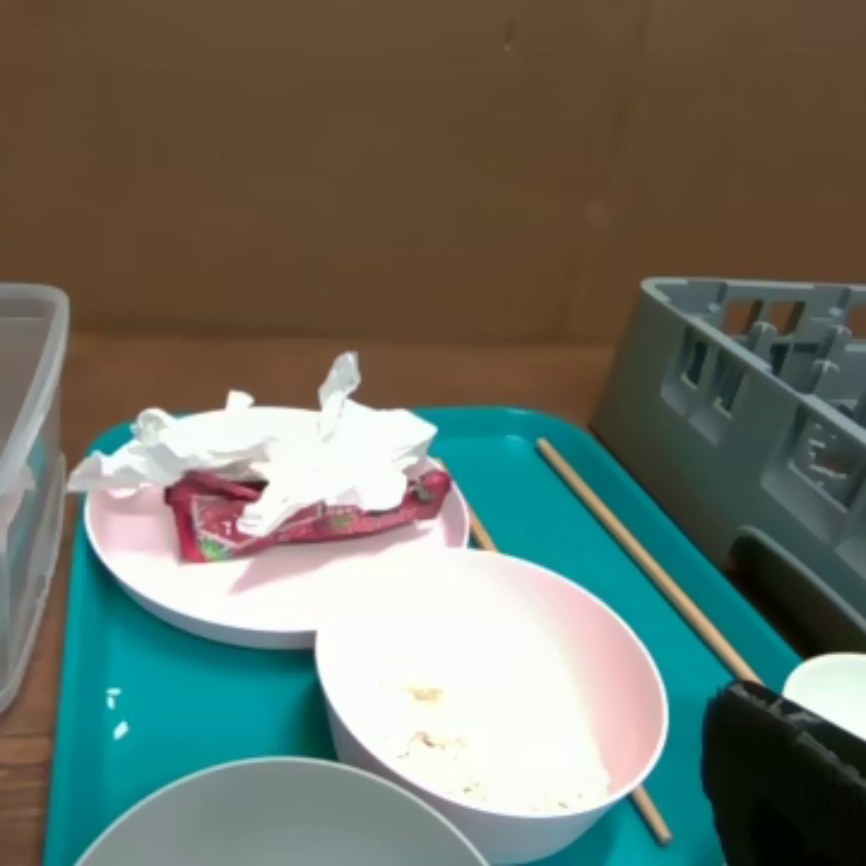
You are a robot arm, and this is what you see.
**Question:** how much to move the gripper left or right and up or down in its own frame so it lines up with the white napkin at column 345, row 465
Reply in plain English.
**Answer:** The in-plane displacement from the gripper axis to the white napkin at column 345, row 465 amounts to 5 mm right and 106 mm down.

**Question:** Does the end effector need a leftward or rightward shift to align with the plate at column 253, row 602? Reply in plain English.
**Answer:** To bring the tool in line with the plate at column 253, row 602, nudge it left.

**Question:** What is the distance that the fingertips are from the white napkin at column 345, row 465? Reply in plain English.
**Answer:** The straight-line distance between the gripper tips and the white napkin at column 345, row 465 is 281 mm.

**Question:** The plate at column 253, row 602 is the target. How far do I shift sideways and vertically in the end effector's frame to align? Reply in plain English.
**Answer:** The in-plane displacement from the gripper axis to the plate at column 253, row 602 amounts to 36 mm left and 148 mm down.

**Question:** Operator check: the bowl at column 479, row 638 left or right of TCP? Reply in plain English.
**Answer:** With respect to the fingers, the bowl at column 479, row 638 is located on the right.

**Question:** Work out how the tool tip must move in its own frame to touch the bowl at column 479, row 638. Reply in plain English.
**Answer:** Measured from the fingertips in the tool frame, the bowl at column 479, row 638 lies 61 mm right, 146 mm down and 184 mm forward.

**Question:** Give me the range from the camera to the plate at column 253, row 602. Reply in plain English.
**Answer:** From where the picture was taken, the plate at column 253, row 602 is about 349 mm away.

